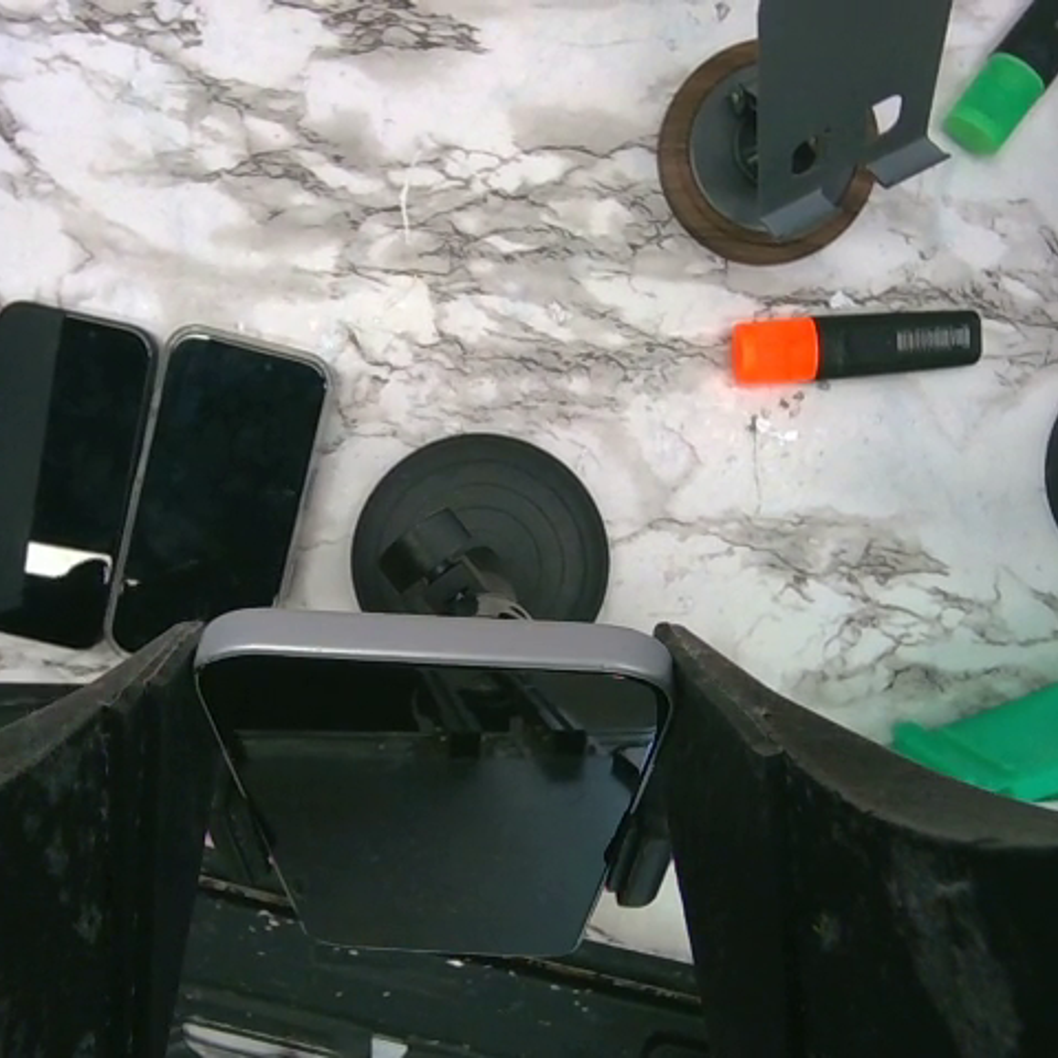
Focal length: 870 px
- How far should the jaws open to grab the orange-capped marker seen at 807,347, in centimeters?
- My estimate is 2.5 centimeters.
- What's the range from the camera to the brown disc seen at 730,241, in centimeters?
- About 36.8 centimeters.
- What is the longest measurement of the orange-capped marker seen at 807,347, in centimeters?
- Roughly 10.6 centimeters at its longest.
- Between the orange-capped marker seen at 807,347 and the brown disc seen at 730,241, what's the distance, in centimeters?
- Around 5.6 centimeters, point to point.
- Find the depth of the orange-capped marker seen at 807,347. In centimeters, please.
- 36.2 centimeters from the camera.
